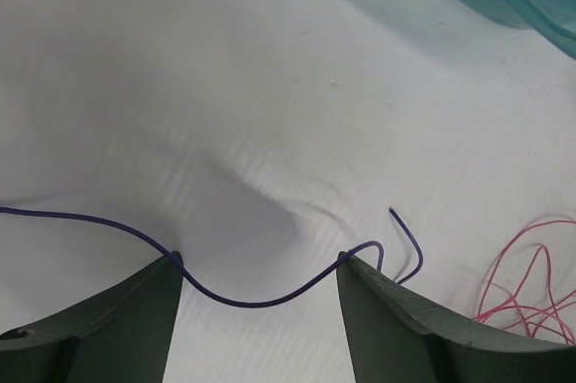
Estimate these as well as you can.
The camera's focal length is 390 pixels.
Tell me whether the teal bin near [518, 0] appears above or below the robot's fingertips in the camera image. above
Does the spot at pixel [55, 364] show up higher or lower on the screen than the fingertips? lower
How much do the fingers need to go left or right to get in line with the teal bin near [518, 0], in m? right: 0.070 metres
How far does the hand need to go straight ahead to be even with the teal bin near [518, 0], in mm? 23 millimetres
